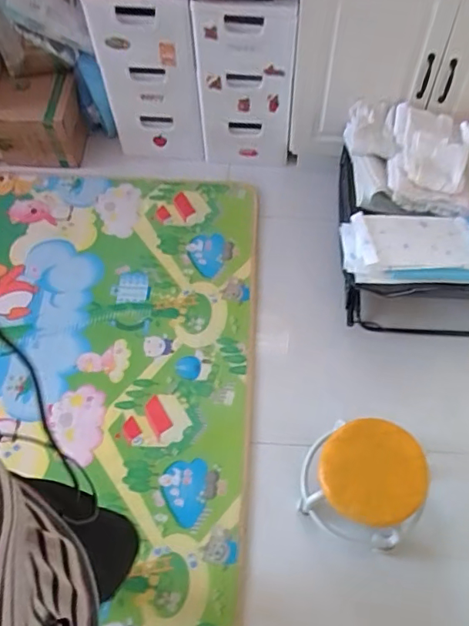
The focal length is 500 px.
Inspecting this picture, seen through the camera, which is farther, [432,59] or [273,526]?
[432,59]

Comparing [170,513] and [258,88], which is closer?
[170,513]

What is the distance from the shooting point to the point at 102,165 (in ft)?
6.555

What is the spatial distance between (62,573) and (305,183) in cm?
159.1

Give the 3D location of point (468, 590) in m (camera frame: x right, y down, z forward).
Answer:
(0.558, 0.665, 1.052)

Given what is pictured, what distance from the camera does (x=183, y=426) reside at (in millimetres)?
1320

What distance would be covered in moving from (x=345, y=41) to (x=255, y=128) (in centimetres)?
37.4

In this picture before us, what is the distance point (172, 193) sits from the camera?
178.3cm

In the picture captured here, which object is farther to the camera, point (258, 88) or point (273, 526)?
point (258, 88)

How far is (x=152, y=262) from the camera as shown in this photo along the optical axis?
1626 millimetres

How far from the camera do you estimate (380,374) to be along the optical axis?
1388 mm

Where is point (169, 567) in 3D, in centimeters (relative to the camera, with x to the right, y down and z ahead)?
(-15.1, 61.6, 110.4)

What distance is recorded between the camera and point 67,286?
1595 mm

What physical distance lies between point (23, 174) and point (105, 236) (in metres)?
0.368

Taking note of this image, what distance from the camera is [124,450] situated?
1.281 metres

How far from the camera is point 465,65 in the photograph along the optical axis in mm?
1498

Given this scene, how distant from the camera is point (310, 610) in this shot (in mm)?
1028

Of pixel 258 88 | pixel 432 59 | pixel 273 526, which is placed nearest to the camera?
pixel 273 526

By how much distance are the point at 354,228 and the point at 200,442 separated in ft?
2.279

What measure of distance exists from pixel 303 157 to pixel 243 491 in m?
1.137

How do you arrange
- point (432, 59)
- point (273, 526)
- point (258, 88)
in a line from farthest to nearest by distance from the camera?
point (258, 88), point (432, 59), point (273, 526)

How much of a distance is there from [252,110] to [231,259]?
18.64 inches

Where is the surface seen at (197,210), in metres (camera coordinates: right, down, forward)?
(-0.111, -0.301, 1.763)
